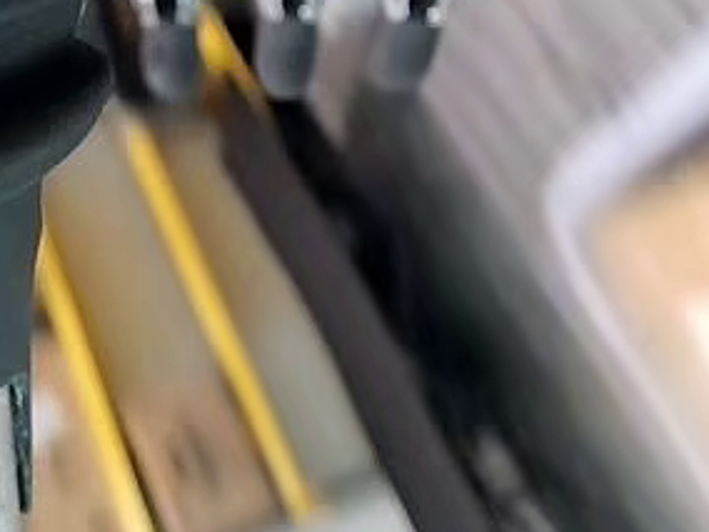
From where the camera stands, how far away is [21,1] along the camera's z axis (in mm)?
51

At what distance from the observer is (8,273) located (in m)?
0.066

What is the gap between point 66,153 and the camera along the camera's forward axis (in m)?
0.063

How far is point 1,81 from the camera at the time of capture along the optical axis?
0.057 metres
